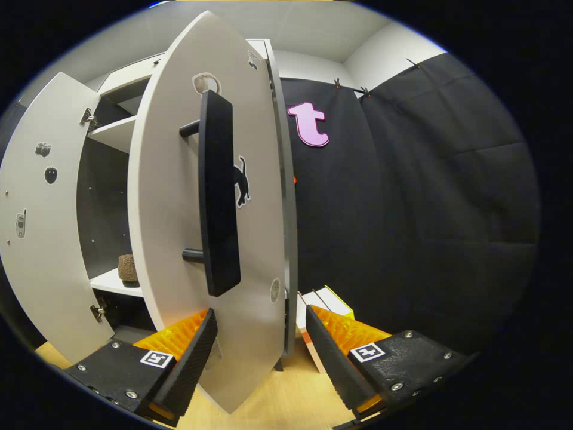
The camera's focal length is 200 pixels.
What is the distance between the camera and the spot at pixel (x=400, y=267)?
Roughly 85.2 cm.
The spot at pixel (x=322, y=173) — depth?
Roughly 87.0 cm.
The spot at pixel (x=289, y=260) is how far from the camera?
Roughly 32.8 cm.
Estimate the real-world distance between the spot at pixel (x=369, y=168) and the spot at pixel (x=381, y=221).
Roughly 31.8 cm.
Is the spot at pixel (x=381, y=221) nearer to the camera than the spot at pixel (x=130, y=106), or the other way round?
The spot at pixel (x=130, y=106).
